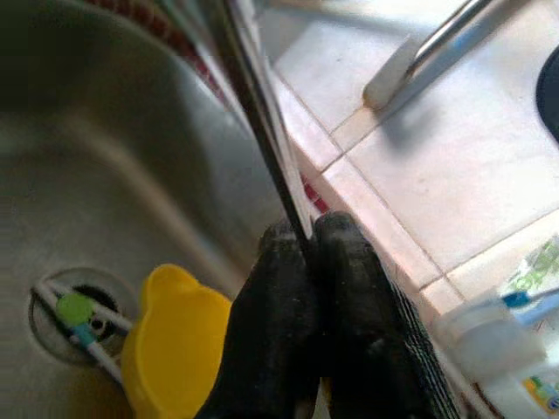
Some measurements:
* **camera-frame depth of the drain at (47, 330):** 25.0 cm
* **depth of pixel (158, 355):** 24.9 cm
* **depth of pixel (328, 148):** 41.8 cm
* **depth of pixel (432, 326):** 34.3 cm
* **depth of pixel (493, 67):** 35.2 cm
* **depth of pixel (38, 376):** 23.3 cm
